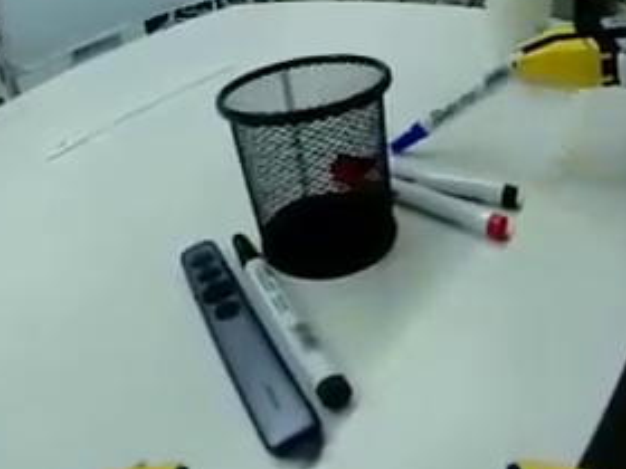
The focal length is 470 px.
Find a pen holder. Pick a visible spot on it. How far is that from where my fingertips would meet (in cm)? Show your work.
Where the fingertips would meet: pixel (337, 423), depth ≈ 12.4 cm
Pen holder: pixel (307, 117), depth ≈ 19.5 cm
Ahead = object depth - fingertip depth = 19.5 - 12.4 = 7.1 cm
Right of the fingertips ≈ -1.4 cm
Down from the fingertips ≈ -10.4 cm
Total distance = sqrt(ahead^2 + right^2 + down^2) = sqrt(7.1^2 + (-1.4)^2 + (-10.4)^2) = 12.7 cm
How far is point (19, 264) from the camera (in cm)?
31.5
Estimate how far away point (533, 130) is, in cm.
36.6
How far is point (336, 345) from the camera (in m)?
0.220
